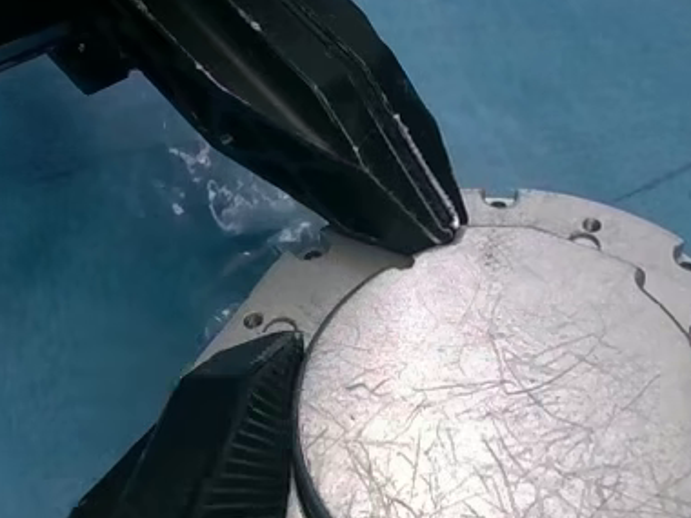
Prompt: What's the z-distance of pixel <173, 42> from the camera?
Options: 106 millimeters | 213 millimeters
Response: 106 millimeters

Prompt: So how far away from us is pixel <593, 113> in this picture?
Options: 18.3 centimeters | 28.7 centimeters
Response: 18.3 centimeters

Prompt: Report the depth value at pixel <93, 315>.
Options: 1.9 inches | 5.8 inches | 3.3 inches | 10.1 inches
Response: 5.8 inches

